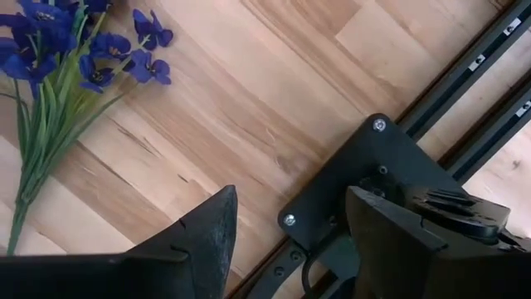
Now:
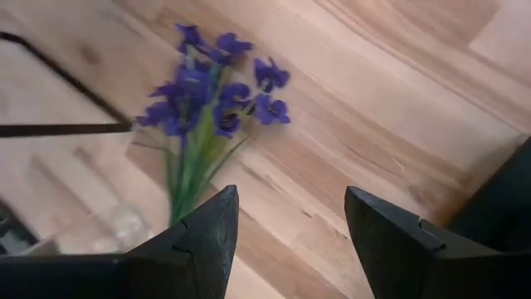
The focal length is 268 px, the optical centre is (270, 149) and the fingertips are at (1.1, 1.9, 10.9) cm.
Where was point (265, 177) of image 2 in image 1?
[141, 138]
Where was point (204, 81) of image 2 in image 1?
[62, 21]
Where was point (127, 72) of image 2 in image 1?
out of view
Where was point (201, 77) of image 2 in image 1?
[56, 14]
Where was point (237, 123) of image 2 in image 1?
[110, 77]
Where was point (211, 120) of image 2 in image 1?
[78, 70]
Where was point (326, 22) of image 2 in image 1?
out of view
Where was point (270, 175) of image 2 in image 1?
[146, 137]
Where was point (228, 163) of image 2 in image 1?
[99, 120]
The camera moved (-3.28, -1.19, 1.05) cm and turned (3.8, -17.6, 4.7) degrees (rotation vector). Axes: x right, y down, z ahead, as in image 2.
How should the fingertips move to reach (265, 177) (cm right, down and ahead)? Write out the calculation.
Match in image 1: (141, 138)
Lens distortion: small
With the camera's turn undone = (141, 138) rotated by (-3.8, 17.6, -4.7) degrees = (232, 163)
Disparity in x = 232 - 265 = -33 px
Pixels from centre = 232 - 270 = -38 px
Depth = (focal length × move right - pixels from centre × move ahead) / disparity = (268 × (-3.28) - (-38) × 1.05) / (-33) = (-879.04 - (-39.9)) / (-33) = -839.14 / (-33) = 25.4 cm
Right of the camera = (x - centre x) × depth / focal length = (265 - 270) × 25.4 / 268 = -0.5 cm
Down from the camera = (y - centre y) × depth / focal length = (177 - 149) × 25.4 / 268 = 2.7 cm
From the fingertips = (right, down, depth) - fingertips = (-0.5, 2.7, 25.4) - (1.1, 1.9, 10.9) = (-1.6, 0.8, 14.5) cm
If I closed now, would that point be between the fingertips? no
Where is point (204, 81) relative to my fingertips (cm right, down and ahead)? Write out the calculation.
Match in image 1: (62, 21)
Lens distortion: small
With the camera's turn undone = (62, 21) rotated by (-3.8, 17.6, -4.7) degrees = (168, 72)
Disparity in x = 168 - 204 = -36 px
Pixels from centre = 168 - 270 = -102 px
Depth = (focal length × move right - pixels from centre × move ahead) / disparity = (268 × (-3.28) - (-102) × 1.05) / (-36) = (-879.04 - (-107.1)) / (-36) = -771.94 / (-36) = 21.4 cm
Right of the camera = (x - centre x) × depth / focal length = (204 - 270) × 21.4 / 268 = -5.3 cm
Down from the camera = (y - centre y) × depth / focal length = (81 - 149) × 21.4 / 268 = -5.4 cm
From the fingertips = (right, down, depth) - fingertips = (-5.3, -5.4, 21.4) - (1.1, 1.9, 10.9) = (-6.4, -7.3, 10.5) cm
If I closed now, would that point be between the fingertips? no
